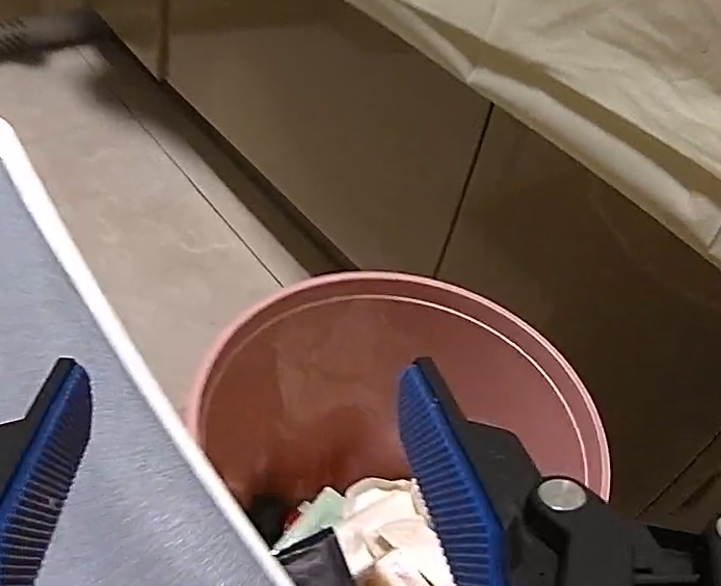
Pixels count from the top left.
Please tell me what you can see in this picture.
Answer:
I see an open pink bin with crumpled waste inside, standing on a tiled floor beside glossy brownish panels, with my gripper's fingers and a grey, white-edged surface in the foreground.
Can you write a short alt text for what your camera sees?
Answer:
A robot gripper with blue ridged fingers hovers over a round pink bin holding some trash.
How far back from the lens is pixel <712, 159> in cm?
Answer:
30.2 cm.
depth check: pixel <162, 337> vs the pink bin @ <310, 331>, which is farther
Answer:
Pixel <162, 337>.
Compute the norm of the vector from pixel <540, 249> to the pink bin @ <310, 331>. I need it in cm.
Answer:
19.8 cm.
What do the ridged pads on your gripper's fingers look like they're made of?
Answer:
Rubber or flexible plastic
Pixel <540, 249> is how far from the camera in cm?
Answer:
49.9 cm.
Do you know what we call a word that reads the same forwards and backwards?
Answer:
A word that reads the same in both directions is called a palindrome.
